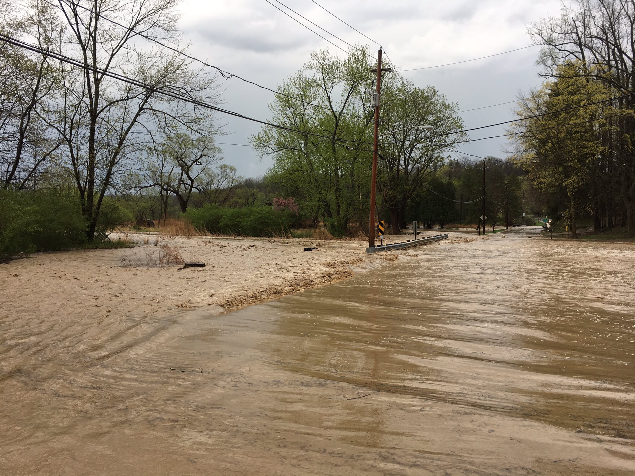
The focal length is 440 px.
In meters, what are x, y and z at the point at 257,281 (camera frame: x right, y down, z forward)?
(-1.52, 1.09, 11.04)

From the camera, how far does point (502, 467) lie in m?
2.90

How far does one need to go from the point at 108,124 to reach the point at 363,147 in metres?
20.6

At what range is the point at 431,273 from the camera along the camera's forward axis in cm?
1327

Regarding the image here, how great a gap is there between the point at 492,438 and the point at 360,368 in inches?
71.0

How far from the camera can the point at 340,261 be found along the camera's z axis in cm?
1596

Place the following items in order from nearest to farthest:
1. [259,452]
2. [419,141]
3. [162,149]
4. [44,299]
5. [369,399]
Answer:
[259,452] < [369,399] < [44,299] < [162,149] < [419,141]

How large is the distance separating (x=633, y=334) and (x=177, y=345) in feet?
21.1

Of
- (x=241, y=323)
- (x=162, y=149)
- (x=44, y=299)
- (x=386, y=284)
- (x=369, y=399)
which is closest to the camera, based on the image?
(x=369, y=399)

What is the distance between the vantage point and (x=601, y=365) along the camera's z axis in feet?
16.4

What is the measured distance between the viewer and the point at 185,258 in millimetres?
16578

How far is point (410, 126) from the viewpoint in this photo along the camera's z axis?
46.1 metres

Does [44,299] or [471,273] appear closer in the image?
[44,299]

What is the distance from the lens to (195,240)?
96.9ft

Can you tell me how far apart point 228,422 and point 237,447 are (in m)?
0.41

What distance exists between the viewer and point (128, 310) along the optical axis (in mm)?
7492

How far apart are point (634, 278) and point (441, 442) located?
11.4m

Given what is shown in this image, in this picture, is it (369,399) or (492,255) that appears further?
(492,255)

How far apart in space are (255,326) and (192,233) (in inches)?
1216

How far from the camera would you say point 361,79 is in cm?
3656

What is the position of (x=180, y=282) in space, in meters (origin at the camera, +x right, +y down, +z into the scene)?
(-3.34, 1.09, 10.60)

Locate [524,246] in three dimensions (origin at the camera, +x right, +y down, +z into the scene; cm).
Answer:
(1273, 54, 2686)

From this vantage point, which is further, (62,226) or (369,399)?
(62,226)
